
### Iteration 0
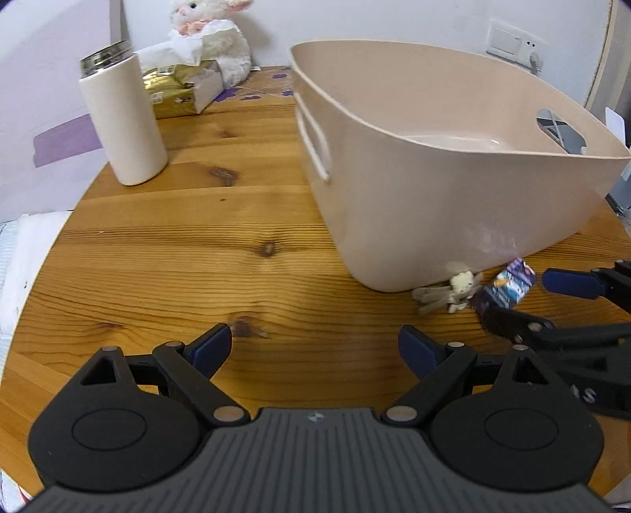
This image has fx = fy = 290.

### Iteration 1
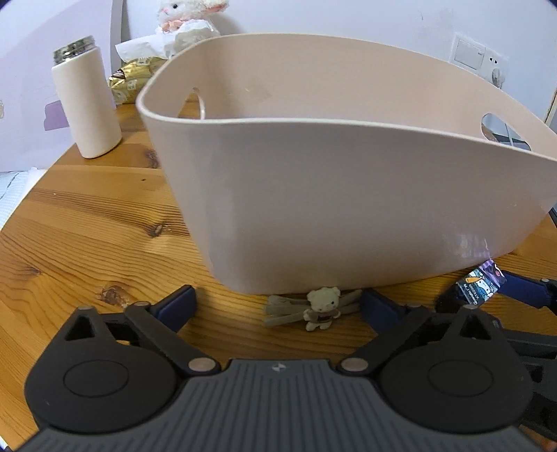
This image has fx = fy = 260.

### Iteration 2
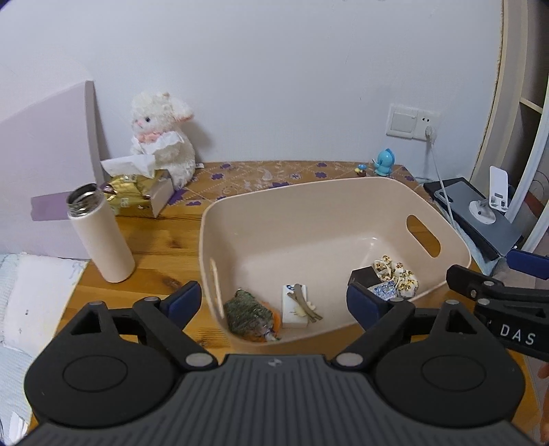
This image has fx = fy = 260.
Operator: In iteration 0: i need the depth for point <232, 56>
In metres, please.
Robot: 0.409
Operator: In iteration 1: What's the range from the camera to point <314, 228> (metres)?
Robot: 0.095
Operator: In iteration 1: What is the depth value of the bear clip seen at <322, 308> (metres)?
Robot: 0.130
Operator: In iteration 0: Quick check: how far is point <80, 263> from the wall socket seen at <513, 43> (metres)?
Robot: 0.845
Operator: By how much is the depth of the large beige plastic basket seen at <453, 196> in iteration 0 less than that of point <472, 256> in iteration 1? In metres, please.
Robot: 0.023
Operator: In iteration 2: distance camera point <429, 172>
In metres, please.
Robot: 0.697
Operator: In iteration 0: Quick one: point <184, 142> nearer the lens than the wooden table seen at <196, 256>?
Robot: No.
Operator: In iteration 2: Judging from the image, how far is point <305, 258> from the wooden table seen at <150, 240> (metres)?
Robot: 0.275
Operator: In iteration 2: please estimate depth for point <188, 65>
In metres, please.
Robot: 0.491
